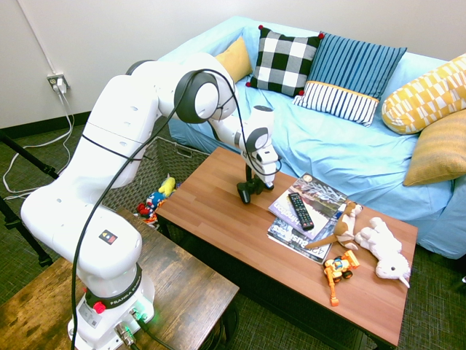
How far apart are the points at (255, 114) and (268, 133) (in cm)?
7.5
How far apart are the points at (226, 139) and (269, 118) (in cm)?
16.4
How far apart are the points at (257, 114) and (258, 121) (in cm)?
2.8
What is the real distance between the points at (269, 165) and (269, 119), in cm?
16.3
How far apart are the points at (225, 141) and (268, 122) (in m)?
0.159
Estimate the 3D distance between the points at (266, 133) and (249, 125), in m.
0.065
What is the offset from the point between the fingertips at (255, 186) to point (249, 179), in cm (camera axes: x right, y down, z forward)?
-2.3, -3.0, 1.9
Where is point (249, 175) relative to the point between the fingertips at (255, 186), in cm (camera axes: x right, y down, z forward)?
-2.4, -4.5, 0.6
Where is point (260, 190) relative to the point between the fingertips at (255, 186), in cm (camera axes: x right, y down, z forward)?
1.7, 1.5, -4.9
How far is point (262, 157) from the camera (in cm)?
104.6
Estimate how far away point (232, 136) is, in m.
0.978
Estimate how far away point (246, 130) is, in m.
0.959
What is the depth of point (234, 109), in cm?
75.1
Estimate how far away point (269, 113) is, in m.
0.996
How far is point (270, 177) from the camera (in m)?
1.081
